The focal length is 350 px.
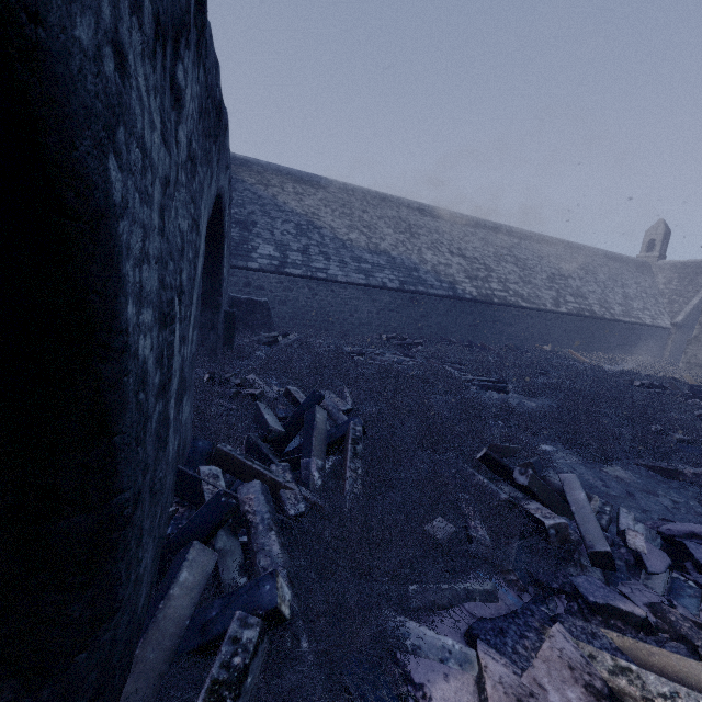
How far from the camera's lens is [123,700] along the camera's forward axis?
1.52 m

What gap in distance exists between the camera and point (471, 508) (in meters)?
3.48

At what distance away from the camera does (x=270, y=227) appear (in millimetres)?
16875

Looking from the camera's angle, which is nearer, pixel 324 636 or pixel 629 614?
pixel 324 636

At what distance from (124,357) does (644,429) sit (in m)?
8.79

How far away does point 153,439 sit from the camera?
5.75 ft

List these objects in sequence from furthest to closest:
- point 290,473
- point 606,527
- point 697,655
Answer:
point 606,527, point 290,473, point 697,655

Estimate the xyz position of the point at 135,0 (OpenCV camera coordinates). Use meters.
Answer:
(-0.68, -1.11, 1.11)

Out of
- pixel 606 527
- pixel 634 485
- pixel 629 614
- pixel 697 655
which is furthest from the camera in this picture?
pixel 634 485

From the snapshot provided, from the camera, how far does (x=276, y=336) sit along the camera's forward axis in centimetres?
1253

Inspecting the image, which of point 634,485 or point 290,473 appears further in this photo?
point 634,485

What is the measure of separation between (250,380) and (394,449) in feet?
12.0

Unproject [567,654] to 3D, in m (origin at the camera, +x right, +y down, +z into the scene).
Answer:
(1.35, 1.90, 2.19)

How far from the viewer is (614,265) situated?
30.6m

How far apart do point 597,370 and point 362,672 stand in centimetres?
1774

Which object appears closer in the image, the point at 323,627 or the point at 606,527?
the point at 323,627

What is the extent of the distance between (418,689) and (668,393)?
13812 millimetres

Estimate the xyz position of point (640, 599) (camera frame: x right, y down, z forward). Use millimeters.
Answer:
(2361, 2029, 2867)

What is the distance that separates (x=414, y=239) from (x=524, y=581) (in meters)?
20.3

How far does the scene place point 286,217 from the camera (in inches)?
701

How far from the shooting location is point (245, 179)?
18.5 meters

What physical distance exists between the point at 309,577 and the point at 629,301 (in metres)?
33.2

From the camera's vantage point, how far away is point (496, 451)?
15.2 ft
